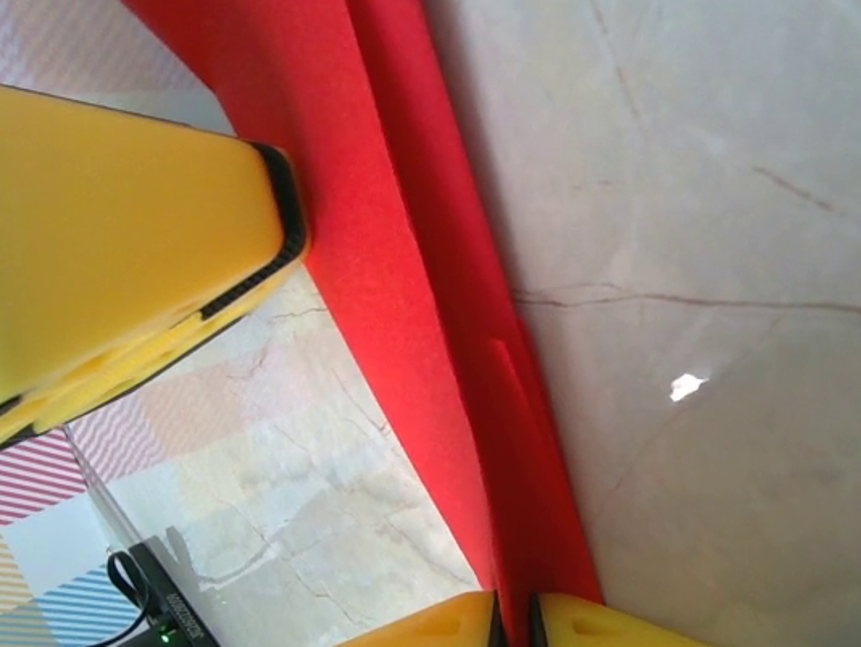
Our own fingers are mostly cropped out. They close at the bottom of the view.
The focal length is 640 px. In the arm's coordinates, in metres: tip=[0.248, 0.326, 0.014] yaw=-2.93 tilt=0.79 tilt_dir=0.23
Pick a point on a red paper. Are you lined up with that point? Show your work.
Red paper: at (324, 76)
Going straight down, the gripper lands at: (540, 606)
Offset right in the picture ≈ -0.029 m
Offset up in the picture ≈ 0.073 m
Picture right, in the arm's axes = (cos(yaw), sin(yaw)) = (cos(-2.93), sin(-2.93)) = (-0.978, -0.210)
Picture up, in the arm's axes = (-sin(yaw), cos(yaw)) = (0.210, -0.978)
Move = offset right × picture right + offset up × picture up = -0.029 × (-0.978, -0.210) + 0.073 × (0.210, -0.978) = (0.044, -0.065) m
Goal = tip + move = (0.248, 0.326) + (0.044, -0.065) = (0.292, 0.261) m
Distance to move = √(0.044² + (-0.065)²) = 0.078 m
Lined up (within 0.02 m)? 0.078 ≥ 0.02, so no
